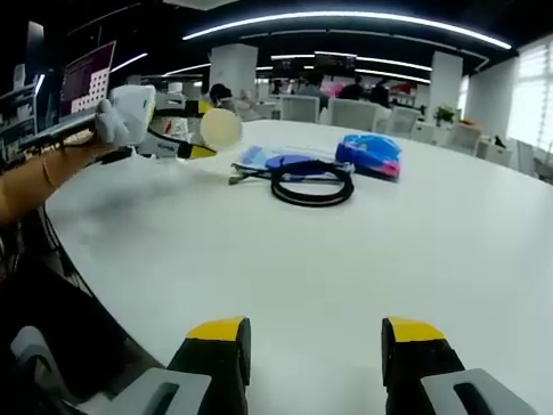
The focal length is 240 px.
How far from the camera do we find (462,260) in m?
0.21

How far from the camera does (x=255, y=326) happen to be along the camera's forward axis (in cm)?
15.4

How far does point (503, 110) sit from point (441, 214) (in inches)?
195.79

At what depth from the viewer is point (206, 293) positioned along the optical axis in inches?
7.13

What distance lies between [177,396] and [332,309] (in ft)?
0.46

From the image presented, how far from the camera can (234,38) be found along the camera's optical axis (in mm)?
4693

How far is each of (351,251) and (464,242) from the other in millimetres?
167

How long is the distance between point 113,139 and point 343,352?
1.025 feet

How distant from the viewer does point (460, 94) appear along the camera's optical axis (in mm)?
4014

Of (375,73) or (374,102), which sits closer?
(374,102)

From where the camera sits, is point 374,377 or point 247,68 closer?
point 374,377

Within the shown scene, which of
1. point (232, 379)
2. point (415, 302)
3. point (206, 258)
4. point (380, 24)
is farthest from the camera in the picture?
point (380, 24)

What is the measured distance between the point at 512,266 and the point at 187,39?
21.152 ft

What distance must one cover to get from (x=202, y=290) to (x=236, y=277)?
32mm

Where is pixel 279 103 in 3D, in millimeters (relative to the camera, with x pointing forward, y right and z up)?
(2676, 15, 1237)

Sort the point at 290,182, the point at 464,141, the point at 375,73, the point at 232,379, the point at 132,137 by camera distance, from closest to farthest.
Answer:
the point at 232,379, the point at 132,137, the point at 290,182, the point at 464,141, the point at 375,73

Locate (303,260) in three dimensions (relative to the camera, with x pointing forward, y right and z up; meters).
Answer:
(0.222, 0.025, -0.050)

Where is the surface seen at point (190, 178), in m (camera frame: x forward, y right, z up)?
(0.418, -0.157, 0.053)

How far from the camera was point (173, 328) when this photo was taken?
14.6 centimetres

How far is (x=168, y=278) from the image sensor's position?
19.3 cm

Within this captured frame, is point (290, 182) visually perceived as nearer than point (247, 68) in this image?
Yes

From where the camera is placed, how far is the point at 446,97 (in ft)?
13.73

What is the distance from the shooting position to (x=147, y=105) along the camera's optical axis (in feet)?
0.80
